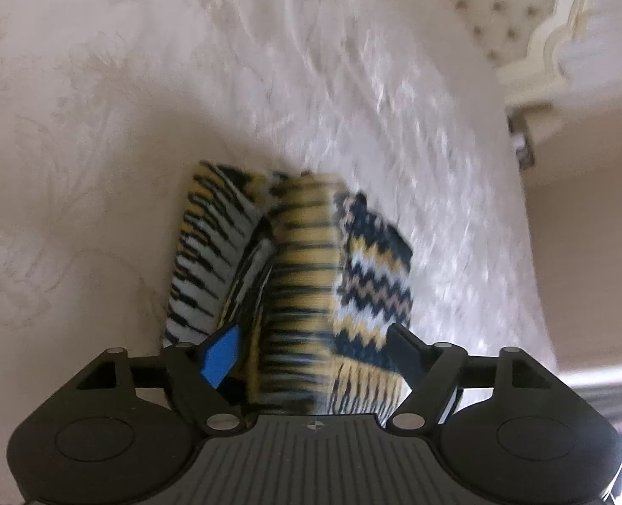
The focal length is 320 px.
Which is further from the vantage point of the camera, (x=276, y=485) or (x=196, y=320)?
(x=196, y=320)

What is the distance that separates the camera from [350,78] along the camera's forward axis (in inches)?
14.01

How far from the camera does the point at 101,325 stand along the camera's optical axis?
0.467ft

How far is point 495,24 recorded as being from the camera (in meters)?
0.919

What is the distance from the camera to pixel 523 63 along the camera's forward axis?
102.8 centimetres

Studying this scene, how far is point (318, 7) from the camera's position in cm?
34.9

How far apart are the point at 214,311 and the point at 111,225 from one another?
0.267 ft

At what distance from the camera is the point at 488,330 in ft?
1.646

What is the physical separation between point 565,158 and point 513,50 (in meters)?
0.840

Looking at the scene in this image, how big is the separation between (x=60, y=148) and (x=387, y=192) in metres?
0.326

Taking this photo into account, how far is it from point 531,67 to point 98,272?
1.723m

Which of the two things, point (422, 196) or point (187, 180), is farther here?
point (422, 196)

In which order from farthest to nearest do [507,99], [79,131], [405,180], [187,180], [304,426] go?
1. [507,99]
2. [405,180]
3. [187,180]
4. [79,131]
5. [304,426]

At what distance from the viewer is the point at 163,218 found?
0.591 ft

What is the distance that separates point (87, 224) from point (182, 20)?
0.642 ft

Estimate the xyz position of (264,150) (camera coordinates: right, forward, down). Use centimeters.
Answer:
(-3.8, 24.5, -8.3)

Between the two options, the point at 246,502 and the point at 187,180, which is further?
the point at 187,180

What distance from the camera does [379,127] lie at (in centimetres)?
37.5

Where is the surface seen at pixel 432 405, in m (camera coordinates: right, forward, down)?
(0.029, 0.065, 0.037)

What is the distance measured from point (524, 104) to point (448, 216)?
1424mm

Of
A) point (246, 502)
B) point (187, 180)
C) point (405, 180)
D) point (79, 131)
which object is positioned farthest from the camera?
point (405, 180)

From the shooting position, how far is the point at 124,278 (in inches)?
6.19

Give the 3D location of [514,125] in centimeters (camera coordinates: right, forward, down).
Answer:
(113.0, 138.0, -72.0)
